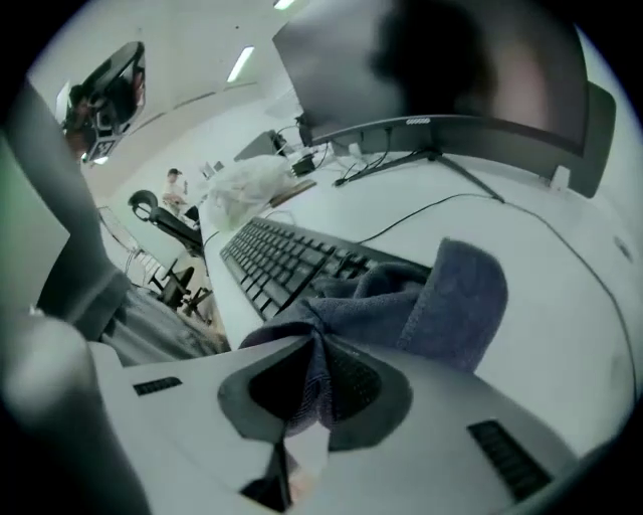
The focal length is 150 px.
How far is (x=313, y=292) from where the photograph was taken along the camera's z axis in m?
0.157

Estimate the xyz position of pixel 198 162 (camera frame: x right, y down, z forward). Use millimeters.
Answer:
(-2789, -2204, 2552)

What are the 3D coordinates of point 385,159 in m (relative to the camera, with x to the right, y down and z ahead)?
(0.188, -0.292, 0.379)

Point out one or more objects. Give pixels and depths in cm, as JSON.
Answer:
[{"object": "keyboard", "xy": [285, 265], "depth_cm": 20.0}]

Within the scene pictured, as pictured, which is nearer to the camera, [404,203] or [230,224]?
[404,203]

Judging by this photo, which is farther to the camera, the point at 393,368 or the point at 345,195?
the point at 345,195

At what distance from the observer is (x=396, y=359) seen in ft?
0.217

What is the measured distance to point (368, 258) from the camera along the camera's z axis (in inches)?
6.17

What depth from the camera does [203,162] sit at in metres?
2.614

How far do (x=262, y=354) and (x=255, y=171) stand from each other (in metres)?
0.499

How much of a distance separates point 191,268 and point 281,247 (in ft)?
5.145

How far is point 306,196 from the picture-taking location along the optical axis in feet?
1.282

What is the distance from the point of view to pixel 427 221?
0.601ft

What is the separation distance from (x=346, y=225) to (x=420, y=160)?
303mm

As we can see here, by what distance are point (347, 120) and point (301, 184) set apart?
0.233 meters

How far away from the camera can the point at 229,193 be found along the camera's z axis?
0.402m

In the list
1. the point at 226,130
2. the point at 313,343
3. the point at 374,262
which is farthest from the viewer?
the point at 226,130

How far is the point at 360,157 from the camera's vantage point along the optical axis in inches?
17.68
